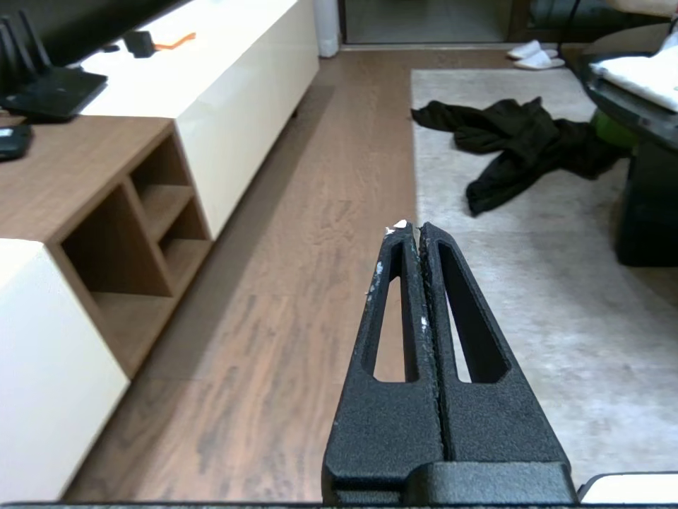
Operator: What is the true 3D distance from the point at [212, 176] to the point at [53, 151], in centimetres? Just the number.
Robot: 32.6
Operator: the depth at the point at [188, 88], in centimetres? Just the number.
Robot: 95.8
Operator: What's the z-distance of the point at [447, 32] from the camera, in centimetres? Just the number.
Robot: 248.0
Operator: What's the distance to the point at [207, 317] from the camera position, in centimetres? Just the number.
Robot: 104.8
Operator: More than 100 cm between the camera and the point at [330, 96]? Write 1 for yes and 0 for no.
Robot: 1
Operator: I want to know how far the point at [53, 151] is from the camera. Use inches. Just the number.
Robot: 30.2
